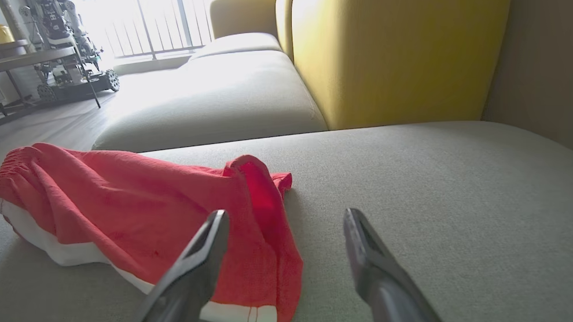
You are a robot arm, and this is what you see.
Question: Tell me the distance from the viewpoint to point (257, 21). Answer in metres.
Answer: 2.257

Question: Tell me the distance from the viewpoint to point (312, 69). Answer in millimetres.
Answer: 818

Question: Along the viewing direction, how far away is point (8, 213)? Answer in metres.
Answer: 0.248

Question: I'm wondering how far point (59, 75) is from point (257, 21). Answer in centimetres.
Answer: 174.8

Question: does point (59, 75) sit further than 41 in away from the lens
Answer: yes

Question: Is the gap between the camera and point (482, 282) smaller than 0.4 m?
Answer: yes

